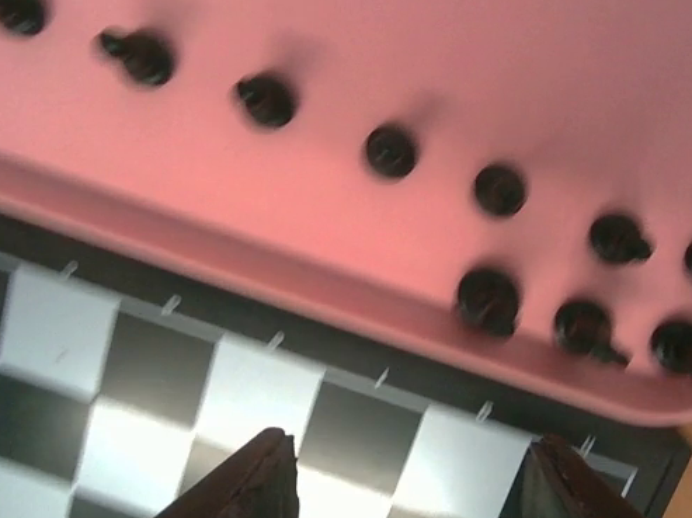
How far am I from the tray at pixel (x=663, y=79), measured at the fingertips? Roughly is fine.
13 cm
